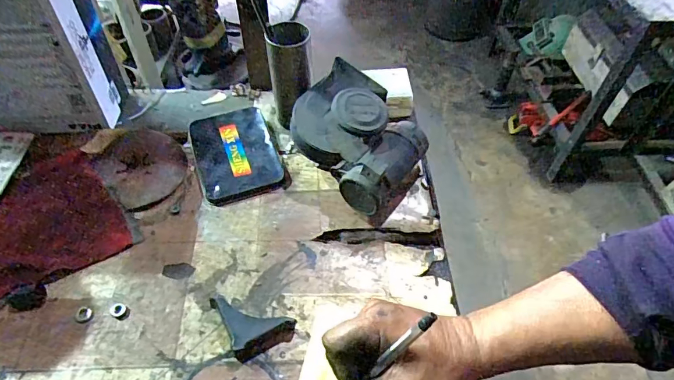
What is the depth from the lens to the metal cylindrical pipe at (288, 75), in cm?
51.9
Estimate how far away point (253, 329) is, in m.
0.368
